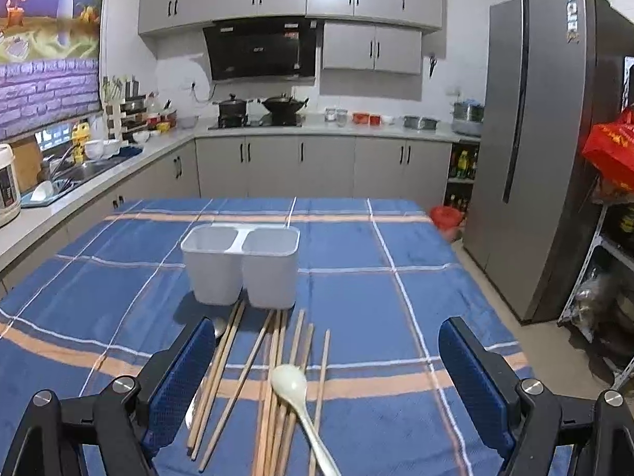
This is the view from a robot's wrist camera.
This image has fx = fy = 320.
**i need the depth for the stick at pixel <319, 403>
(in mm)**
The depth is 292 millimeters.

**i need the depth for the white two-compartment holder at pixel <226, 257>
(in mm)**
The depth is 388 millimeters.

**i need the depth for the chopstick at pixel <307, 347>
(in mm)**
The depth is 365 millimeters.

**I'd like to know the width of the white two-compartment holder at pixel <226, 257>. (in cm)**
Looks like 10.4 centimeters.

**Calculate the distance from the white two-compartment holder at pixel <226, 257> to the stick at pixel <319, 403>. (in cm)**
Somewhere around 20.8 centimeters.

